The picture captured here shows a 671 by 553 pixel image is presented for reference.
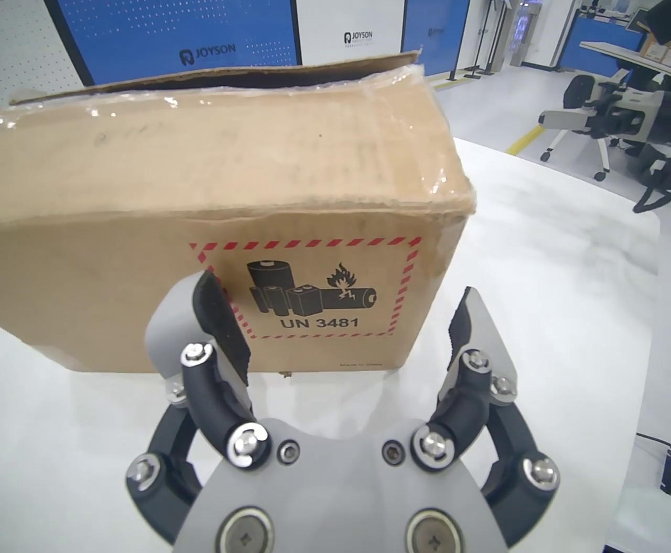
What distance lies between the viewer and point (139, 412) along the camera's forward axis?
0.631ft

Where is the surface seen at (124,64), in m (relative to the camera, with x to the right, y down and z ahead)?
(-1.272, -1.237, 1.319)

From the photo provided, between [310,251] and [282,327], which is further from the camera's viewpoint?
[282,327]

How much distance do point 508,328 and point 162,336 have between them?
0.285 m

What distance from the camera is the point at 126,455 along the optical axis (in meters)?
0.173

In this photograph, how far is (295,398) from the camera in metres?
0.199

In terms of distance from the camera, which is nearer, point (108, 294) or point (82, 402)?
point (108, 294)

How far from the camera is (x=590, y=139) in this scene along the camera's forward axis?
2109 mm

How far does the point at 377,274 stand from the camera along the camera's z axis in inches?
4.97

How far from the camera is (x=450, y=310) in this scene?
0.858 ft

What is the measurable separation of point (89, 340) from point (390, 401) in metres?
0.230

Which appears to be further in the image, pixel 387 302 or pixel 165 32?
pixel 165 32

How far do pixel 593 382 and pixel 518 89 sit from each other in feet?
15.635

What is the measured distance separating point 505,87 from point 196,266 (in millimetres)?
4863

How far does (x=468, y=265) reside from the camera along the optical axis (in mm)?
308

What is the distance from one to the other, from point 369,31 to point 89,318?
323.5cm

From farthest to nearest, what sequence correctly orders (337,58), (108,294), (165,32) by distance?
(337,58) > (165,32) > (108,294)

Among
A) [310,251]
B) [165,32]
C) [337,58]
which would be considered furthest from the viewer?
[337,58]

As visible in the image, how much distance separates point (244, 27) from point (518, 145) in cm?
231.7

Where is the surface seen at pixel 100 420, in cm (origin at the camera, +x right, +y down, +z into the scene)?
(-19.7, 11.7, 18.8)

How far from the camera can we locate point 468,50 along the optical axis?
135.81 inches

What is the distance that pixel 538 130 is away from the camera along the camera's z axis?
2.299 m

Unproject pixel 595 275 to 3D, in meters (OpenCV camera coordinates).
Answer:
(0.308, -0.001, 0.286)
